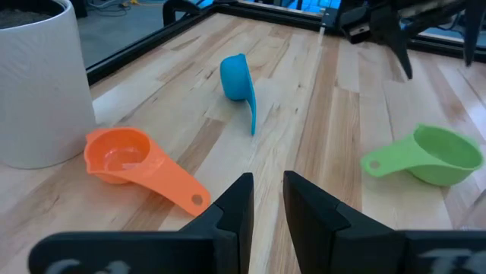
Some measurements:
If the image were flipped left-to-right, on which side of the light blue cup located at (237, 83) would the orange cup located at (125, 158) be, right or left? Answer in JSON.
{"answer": "right"}
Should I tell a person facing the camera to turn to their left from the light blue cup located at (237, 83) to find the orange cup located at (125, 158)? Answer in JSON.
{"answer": "no"}
